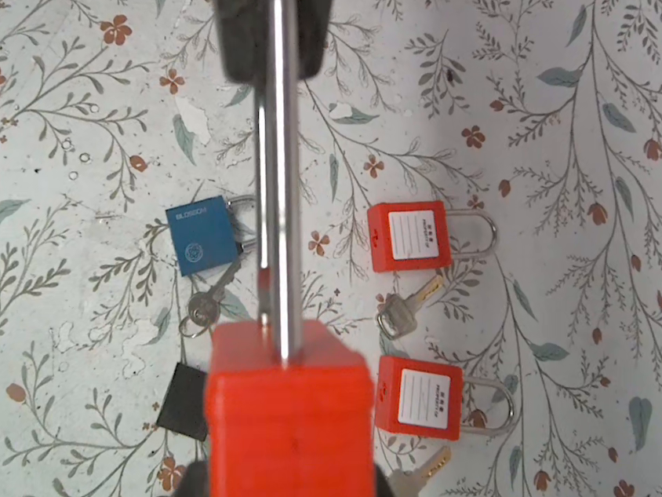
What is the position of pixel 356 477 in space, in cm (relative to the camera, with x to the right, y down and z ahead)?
(0.3, 2.6, 6.8)

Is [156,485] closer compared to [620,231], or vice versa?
[156,485]

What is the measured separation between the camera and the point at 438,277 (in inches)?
13.87

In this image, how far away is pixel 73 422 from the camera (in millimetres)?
282

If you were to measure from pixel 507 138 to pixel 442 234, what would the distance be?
9.9 centimetres

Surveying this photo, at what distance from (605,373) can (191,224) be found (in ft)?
0.951

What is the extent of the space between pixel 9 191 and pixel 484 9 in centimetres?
34.5

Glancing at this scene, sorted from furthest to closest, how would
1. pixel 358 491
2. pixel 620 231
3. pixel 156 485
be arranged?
pixel 620 231, pixel 156 485, pixel 358 491

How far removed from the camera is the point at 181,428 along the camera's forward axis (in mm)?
289

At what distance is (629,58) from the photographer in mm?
426

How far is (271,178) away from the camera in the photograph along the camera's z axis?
0.242 ft

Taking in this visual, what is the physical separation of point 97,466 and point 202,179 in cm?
15.8

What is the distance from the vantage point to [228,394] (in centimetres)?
6.4

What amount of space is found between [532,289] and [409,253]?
101mm

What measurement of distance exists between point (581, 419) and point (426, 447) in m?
0.111

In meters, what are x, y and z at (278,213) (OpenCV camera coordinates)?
(-0.008, -0.005, 0.073)

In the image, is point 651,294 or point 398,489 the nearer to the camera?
point 398,489

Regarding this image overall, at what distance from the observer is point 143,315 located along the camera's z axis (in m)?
0.298

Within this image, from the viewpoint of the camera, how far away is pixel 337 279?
1.097 ft

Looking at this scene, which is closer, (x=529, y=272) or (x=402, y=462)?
(x=402, y=462)

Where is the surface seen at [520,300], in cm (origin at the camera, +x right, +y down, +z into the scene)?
(12.4, 3.0, 37.0)

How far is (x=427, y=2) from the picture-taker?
0.379m

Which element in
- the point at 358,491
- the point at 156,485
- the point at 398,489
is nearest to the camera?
the point at 358,491
